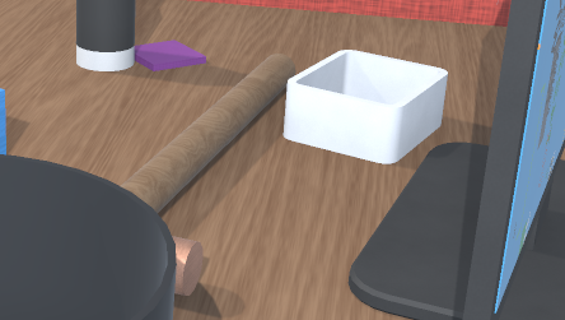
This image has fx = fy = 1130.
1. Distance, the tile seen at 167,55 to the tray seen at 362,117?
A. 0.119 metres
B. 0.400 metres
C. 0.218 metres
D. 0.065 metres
C
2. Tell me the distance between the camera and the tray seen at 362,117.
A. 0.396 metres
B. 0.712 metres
B
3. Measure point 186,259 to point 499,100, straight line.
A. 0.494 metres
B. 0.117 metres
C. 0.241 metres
C
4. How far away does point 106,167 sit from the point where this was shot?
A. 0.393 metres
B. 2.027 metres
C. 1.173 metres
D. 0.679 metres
D
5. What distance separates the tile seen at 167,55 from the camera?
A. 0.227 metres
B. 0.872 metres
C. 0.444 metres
B
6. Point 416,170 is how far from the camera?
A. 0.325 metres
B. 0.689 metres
B
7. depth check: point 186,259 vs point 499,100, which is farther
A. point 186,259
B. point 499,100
A
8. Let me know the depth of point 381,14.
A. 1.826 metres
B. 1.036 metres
B
